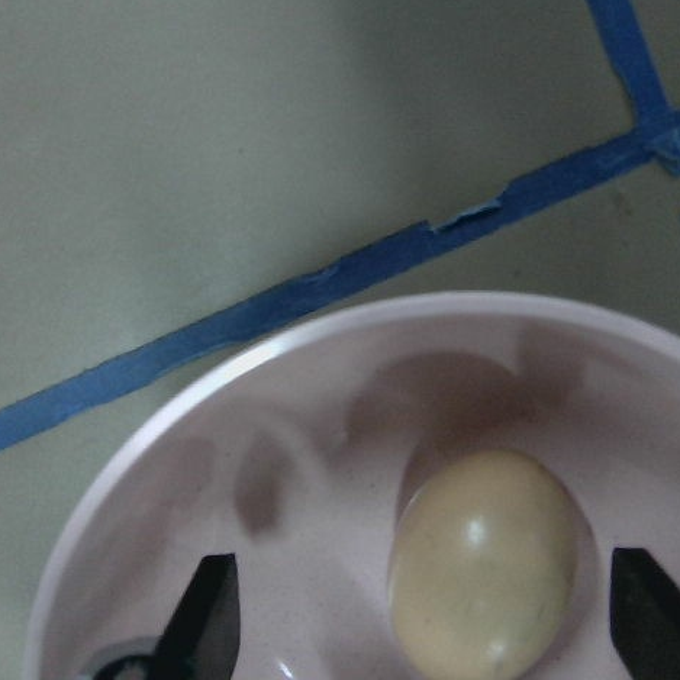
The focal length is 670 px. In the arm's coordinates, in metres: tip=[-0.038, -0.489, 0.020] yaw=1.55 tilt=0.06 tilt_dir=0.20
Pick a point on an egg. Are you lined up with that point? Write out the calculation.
Egg: pixel (484, 563)
Spot straight below the gripper: (419, 575)
Error right in the picture ≈ 0.014 m
Error up in the picture ≈ 0.010 m
Picture right, in the arm's axes = (cos(yaw), sin(yaw)) = (cos(1.55), sin(1.55)) = (0.021, 1.000)
Picture up, in the arm's axes = (-sin(yaw), cos(yaw)) = (-1.000, 0.021)
Move = error right * picture right + error up * picture up = 0.014 * (0.021, 1.000) + 0.010 * (-1.000, 0.021) = (-0.010, 0.014) m
Goal = tip + move = (-0.038, -0.489) + (-0.010, 0.014) = (-0.048, -0.475) m
Distance to move = sqrt((-0.010)^2 + 0.014^2) = 0.017 m
Lined up (within 0.02 m)? 0.017 < 0.02, so yes
